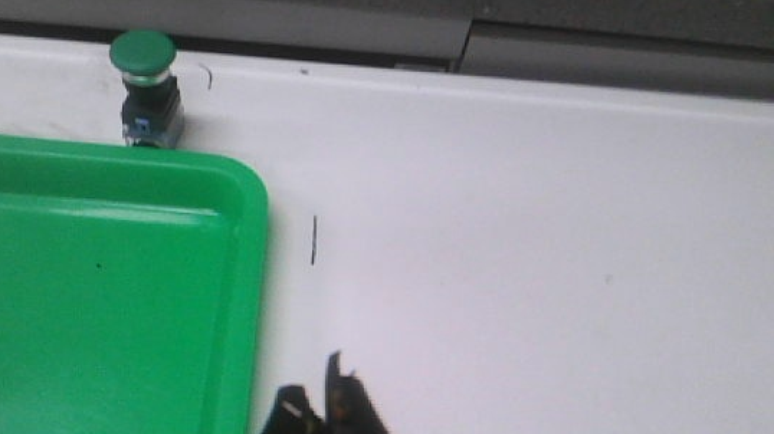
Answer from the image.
What does the green button located at (143, 52) measure across?
a: 5.7 cm
b: 2.3 cm
c: 3.6 cm
c
depth of the green button located at (143, 52)
a: 23.8 cm
b: 40.9 cm
c: 120.6 cm
d: 70.2 cm
b
